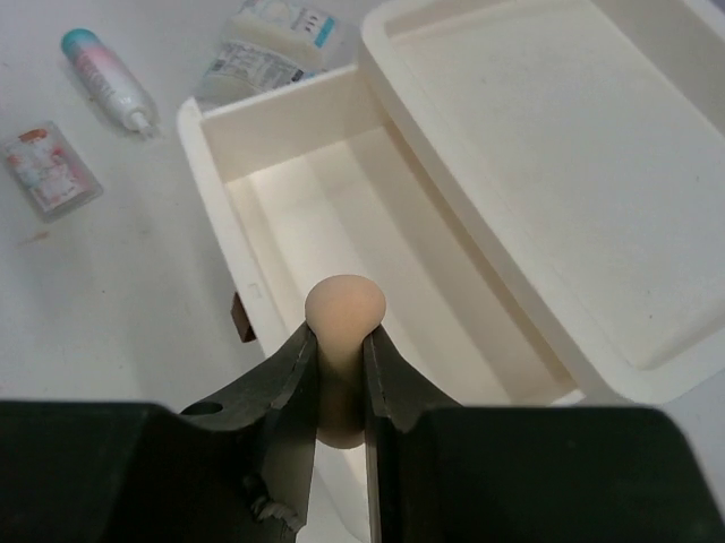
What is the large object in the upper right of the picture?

It is a shallow white tray or lid with raised edges.

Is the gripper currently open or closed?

The gripper is closed around a tan, rounded object.

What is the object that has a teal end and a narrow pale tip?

It is a small tube with a printed label.

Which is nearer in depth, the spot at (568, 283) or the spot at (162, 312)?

the spot at (568, 283)

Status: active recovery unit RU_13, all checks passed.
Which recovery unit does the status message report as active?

The active recovery unit is RU_13.

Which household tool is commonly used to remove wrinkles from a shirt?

A clothes iron

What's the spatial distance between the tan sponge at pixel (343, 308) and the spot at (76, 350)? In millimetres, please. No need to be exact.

about 403 mm

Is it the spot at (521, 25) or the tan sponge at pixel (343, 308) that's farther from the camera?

the spot at (521, 25)

